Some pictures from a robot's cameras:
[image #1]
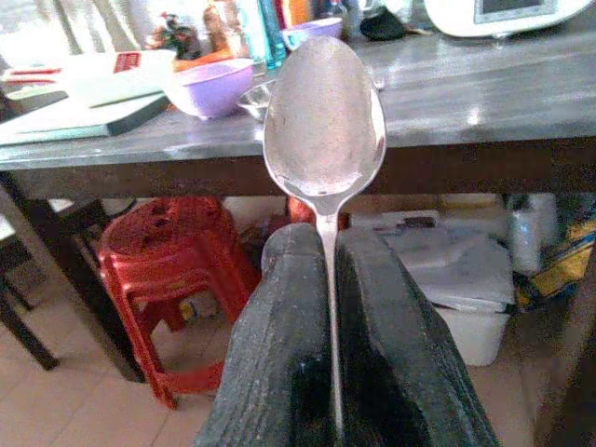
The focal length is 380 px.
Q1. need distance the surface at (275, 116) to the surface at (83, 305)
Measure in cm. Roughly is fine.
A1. 93 cm

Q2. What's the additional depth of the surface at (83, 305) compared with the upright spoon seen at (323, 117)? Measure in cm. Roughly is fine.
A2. 75 cm

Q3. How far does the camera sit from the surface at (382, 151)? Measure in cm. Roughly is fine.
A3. 12 cm

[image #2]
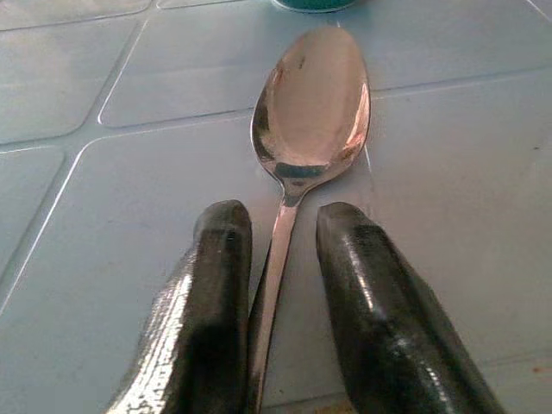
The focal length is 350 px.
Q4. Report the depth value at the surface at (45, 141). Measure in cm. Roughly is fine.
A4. 14 cm

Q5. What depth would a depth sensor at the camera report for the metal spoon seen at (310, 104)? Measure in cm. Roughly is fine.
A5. 13 cm

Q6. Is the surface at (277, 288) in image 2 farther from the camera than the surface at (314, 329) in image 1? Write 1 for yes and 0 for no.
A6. 1

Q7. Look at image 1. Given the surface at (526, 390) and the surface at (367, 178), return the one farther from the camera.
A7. The surface at (526, 390)

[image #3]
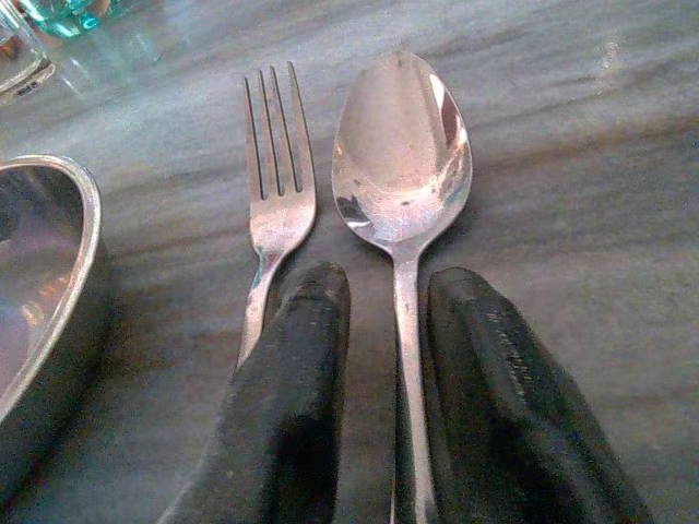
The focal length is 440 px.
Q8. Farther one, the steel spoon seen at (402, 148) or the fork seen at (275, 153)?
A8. The fork

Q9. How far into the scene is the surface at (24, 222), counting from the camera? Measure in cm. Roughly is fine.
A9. 14 cm

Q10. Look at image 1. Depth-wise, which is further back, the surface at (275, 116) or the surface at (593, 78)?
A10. The surface at (593, 78)

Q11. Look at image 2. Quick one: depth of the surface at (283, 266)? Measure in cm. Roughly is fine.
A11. 10 cm

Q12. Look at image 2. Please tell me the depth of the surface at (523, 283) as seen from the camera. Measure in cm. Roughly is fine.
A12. 9 cm

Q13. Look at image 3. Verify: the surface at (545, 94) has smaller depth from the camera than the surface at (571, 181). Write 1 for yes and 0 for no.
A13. 0

